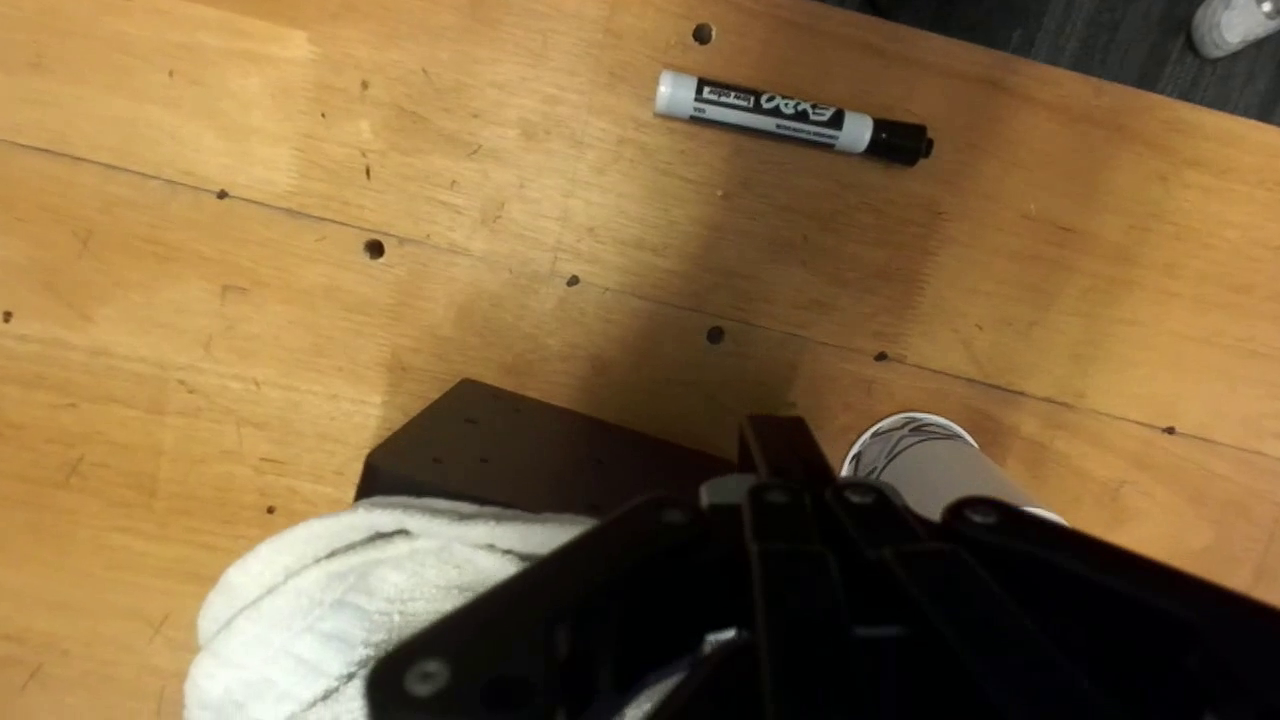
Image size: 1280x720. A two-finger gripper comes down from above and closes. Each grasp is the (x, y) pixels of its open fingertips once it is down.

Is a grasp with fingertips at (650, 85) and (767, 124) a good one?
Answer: No

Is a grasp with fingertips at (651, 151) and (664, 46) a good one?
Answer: No

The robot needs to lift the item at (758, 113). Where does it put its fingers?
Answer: [[781, 167], [802, 79]]

